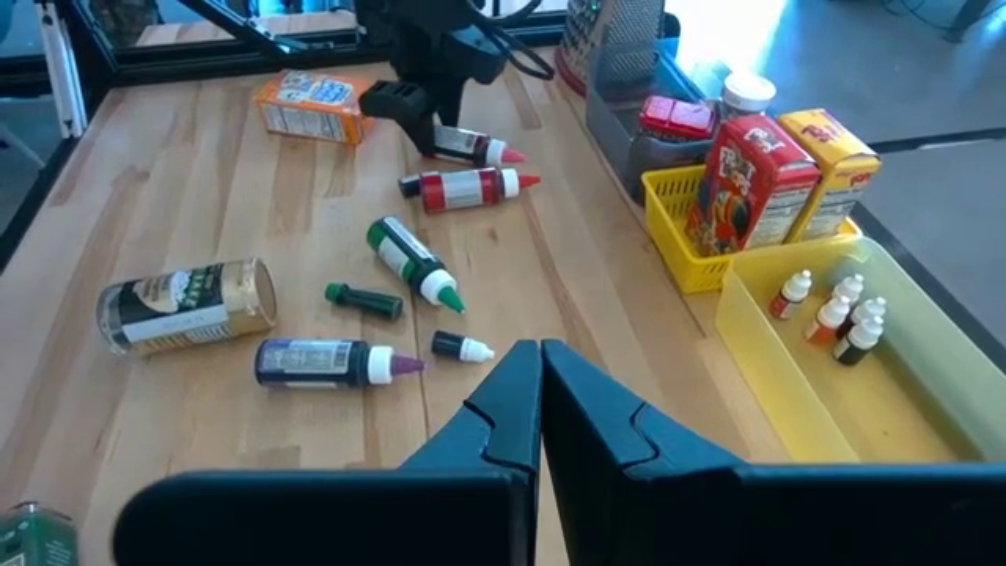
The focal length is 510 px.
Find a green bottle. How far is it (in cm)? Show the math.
Position in the image: (406, 257)
Endpoints: (405, 280), (432, 254)
Apparent size = √((432 - 405)² + (280 - 254)²) = 37 px
Actual size ≈ 3.1 cm
Depth = focal length × actual size / apparent size = 510 × 3.1 / 37 = 42.7 cm
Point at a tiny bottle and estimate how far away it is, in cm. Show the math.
Position in the image: (833, 313)
Endpoints: (815, 342), (840, 298)
Apparent size = √((840 - 815)² + (342 - 298)²) = 51 px
Actual size ≈ 3.9 cm
Depth = focal length × actual size / apparent size = 510 × 3.9 / 51 = 39.0 cm
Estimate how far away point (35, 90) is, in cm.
65.8
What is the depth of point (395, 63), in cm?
48.3
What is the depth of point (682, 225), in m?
0.489
